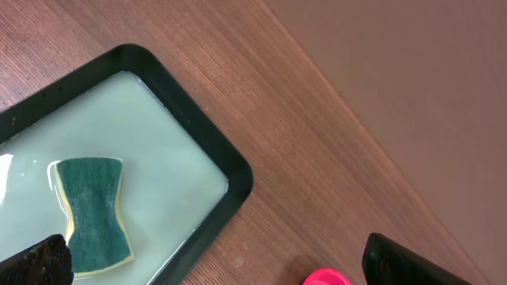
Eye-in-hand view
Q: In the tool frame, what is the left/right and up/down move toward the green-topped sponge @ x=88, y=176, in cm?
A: left: 10.2; down: 5.2
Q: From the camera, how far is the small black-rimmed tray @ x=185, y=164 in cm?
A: 30.8
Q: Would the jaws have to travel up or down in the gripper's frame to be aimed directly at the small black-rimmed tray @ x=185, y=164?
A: down
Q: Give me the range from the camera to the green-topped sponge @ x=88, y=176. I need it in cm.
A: 23.3
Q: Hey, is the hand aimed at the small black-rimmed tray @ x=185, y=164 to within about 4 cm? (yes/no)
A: no
